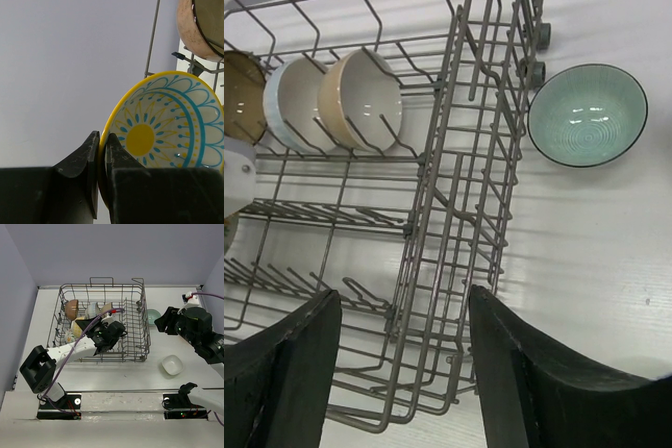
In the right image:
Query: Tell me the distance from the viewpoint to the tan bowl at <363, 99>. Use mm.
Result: 486
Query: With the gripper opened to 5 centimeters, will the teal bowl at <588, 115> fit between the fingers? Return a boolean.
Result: False
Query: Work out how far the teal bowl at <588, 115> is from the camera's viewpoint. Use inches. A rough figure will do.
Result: 17
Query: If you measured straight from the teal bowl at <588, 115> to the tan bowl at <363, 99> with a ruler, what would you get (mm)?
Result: 254
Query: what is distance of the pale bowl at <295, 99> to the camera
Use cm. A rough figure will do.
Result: 50
